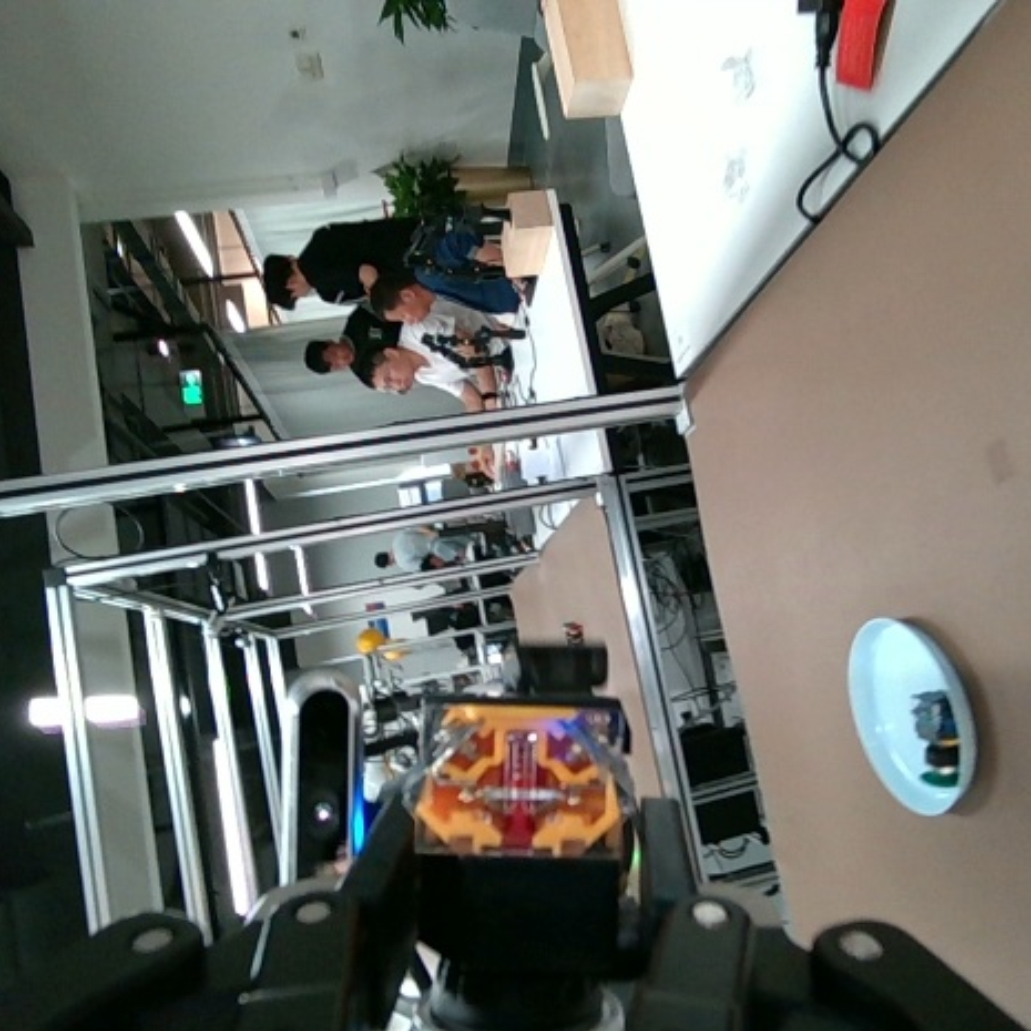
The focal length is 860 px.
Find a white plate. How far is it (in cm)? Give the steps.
Location: (903, 666)
Endpoints: (889, 620), (937, 814)
Size in the image = √((937 − 889)² + (814 − 620)²) = 200 px
Actual size ≈ 18.1 cm
Distance = focal length × actual size ÷ size in the image = 860 × 18.1 ÷ 200 = 77.8 cm
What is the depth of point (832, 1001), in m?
0.104
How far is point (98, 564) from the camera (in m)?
1.802
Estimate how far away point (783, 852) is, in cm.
122.0
